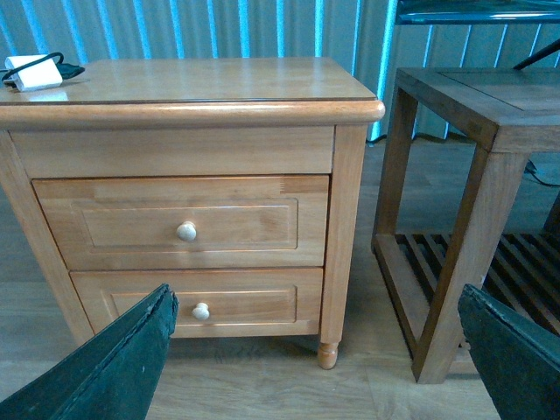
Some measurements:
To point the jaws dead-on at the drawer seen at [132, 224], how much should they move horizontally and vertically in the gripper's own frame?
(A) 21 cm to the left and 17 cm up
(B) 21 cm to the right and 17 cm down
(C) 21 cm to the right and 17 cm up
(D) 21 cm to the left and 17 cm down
D
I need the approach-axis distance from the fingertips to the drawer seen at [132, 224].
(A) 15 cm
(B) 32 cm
B
